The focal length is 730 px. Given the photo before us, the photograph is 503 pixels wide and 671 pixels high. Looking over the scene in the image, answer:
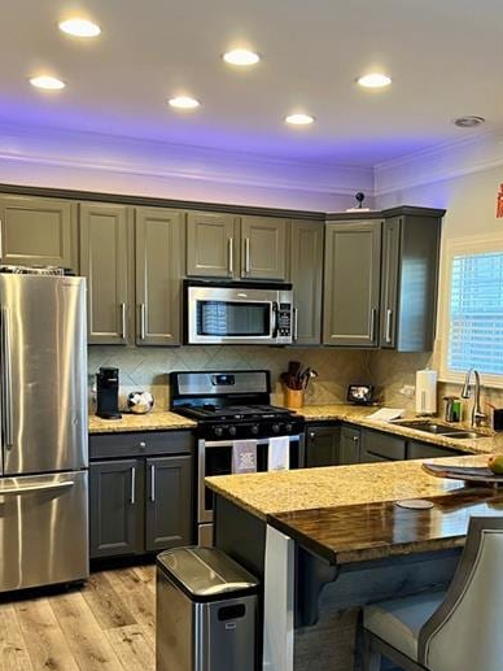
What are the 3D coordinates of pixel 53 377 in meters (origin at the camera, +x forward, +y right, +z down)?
(4.13, -1.10, 0.24)

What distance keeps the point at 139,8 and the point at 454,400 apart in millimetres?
3085

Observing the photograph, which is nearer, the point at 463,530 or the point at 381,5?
the point at 463,530

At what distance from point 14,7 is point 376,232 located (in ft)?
9.74

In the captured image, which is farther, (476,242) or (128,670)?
(476,242)

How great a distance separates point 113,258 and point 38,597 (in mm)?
2140

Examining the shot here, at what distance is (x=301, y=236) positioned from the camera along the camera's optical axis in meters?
5.38

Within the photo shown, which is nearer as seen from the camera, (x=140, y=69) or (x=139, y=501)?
(x=140, y=69)

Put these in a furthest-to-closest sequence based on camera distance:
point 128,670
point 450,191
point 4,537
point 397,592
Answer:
1. point 450,191
2. point 4,537
3. point 128,670
4. point 397,592

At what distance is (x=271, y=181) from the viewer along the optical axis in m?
5.58

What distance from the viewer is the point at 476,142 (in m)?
4.70

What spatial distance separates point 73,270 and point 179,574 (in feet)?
8.71

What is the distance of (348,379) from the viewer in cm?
588

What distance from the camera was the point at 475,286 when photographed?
15.7ft

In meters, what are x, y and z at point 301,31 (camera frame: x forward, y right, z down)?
(3.07, 0.21, -1.23)

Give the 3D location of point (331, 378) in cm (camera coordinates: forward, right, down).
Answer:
(583, 64, 35)

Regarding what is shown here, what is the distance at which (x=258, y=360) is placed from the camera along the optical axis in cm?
563

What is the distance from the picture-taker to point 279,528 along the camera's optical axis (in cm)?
222

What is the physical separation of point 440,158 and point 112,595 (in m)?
3.55

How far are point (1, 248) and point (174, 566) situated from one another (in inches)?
104

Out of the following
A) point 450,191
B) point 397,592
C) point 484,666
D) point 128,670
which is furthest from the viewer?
point 450,191

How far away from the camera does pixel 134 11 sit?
293 cm

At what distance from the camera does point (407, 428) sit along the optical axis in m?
4.54
